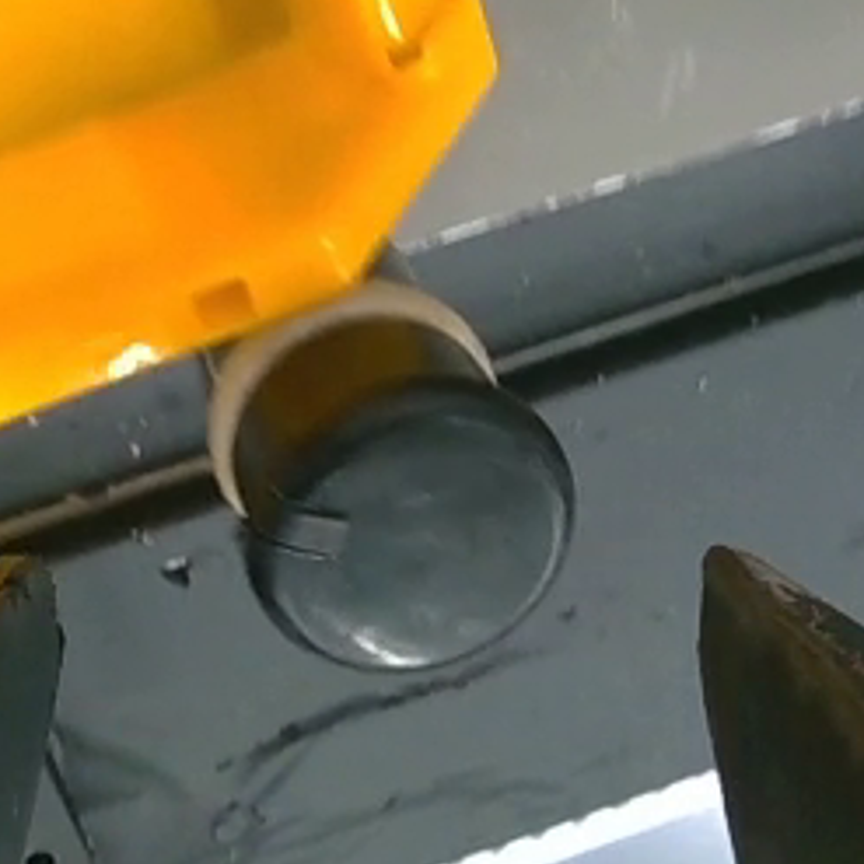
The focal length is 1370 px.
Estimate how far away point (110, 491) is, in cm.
28.6
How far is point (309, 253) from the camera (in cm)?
17.4
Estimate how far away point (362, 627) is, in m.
0.164
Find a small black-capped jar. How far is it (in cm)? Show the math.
Pixel: (390, 519)
Opposite edges: (300, 314), (478, 652)
Apparent size = √((478 − 300)² + (652 − 314)²) = 382 px
Actual size ≈ 4.8 cm
Depth = focal length × actual size ÷ apparent size = 1370 × 4.8 ÷ 382 = 17.2 cm
